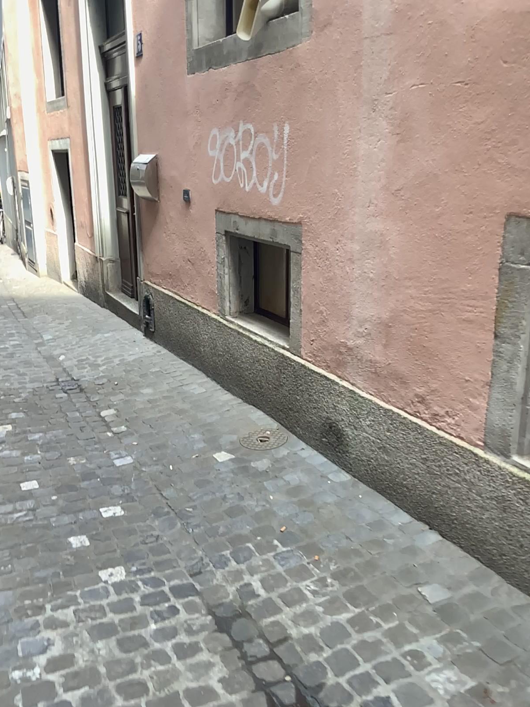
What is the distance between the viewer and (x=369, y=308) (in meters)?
2.91

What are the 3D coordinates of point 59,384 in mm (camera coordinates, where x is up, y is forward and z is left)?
(-213, 4728, 1394)

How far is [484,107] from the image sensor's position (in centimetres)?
219

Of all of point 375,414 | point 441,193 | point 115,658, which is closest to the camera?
point 115,658

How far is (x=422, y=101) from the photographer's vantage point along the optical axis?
2.45 metres

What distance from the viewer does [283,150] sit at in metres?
3.41

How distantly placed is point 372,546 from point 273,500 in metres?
0.54

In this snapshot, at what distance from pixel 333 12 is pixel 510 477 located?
1957 mm

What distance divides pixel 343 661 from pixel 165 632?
56 centimetres

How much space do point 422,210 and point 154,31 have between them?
309cm

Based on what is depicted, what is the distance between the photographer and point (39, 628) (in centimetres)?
220

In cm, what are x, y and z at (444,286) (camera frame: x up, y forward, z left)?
(24, 248, -64)

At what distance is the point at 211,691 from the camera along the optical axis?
6.47 feet

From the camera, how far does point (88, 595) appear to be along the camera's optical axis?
2381 millimetres

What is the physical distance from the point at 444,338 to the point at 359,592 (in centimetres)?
93

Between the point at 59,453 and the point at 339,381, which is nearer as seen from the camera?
the point at 339,381

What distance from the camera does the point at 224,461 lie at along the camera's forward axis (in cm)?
342

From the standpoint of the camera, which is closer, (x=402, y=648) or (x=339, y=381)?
(x=402, y=648)

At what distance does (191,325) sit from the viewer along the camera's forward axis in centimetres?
476

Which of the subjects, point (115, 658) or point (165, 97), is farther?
point (165, 97)

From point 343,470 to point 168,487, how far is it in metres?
0.80

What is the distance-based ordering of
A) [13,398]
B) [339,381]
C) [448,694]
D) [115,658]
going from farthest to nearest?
1. [13,398]
2. [339,381]
3. [115,658]
4. [448,694]

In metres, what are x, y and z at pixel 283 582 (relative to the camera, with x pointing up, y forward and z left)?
(-0.80, 2.45, -0.06)
